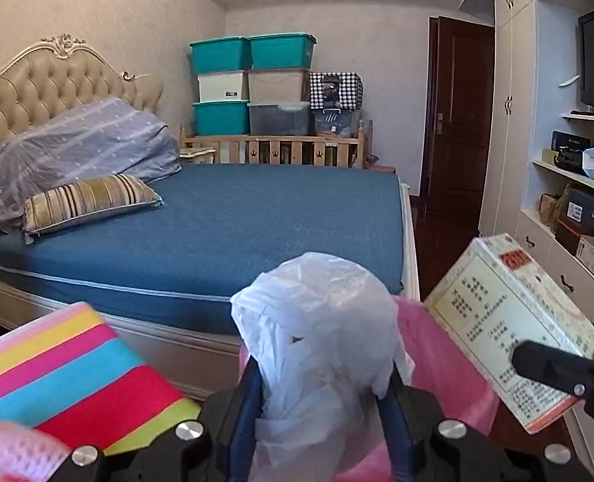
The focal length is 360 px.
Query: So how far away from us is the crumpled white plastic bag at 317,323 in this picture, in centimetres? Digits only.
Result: 9.5
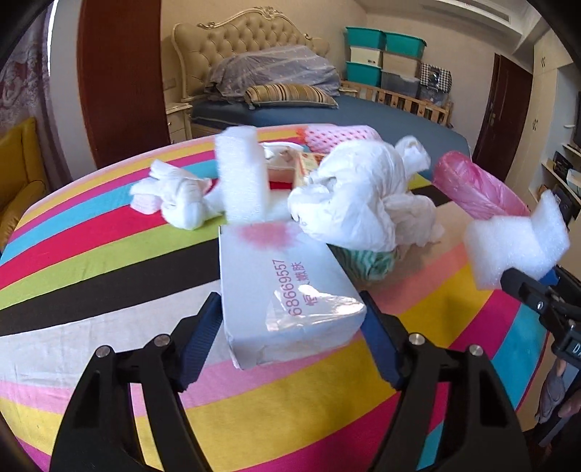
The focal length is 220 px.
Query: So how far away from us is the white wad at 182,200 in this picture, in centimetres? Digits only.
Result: 17.8
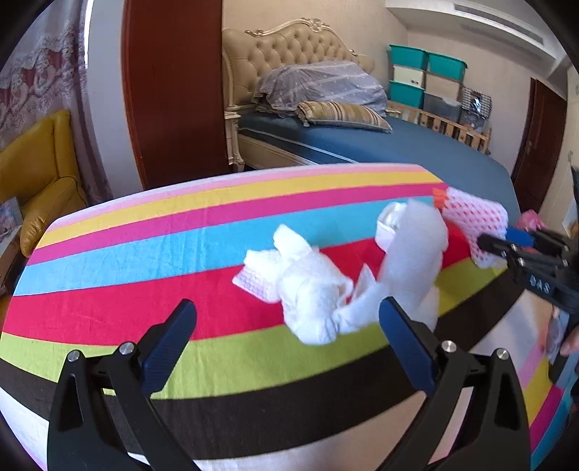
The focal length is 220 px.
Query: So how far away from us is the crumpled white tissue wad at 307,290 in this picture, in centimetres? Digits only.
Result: 13.0
